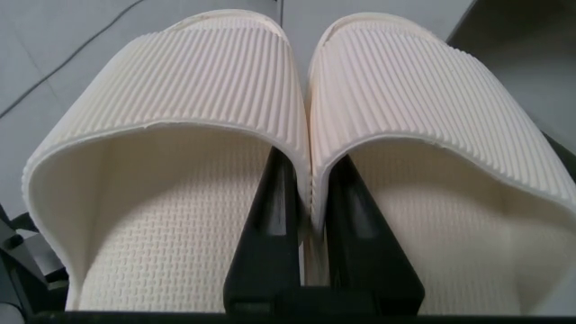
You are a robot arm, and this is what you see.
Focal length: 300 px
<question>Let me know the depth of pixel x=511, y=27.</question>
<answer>43.1 cm.</answer>
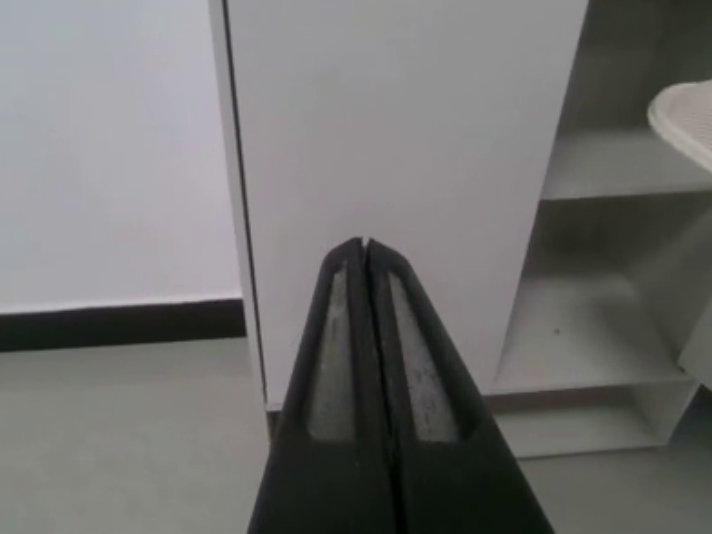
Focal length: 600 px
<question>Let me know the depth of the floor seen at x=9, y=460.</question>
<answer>70.7 cm.</answer>
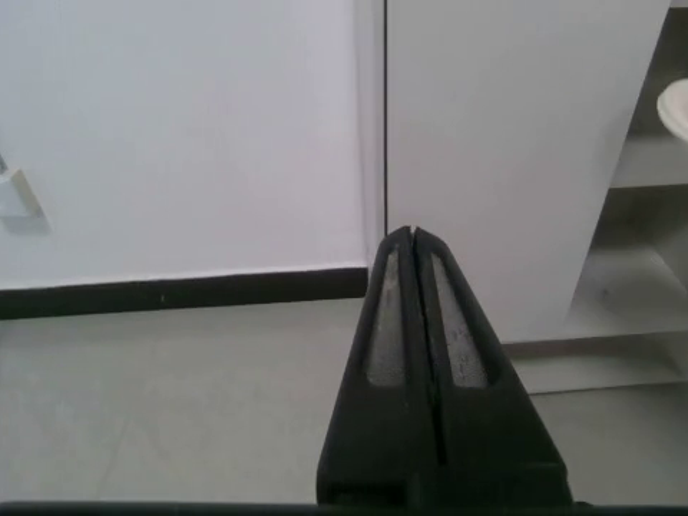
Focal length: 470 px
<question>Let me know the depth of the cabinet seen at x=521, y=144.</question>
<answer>46.0 cm.</answer>
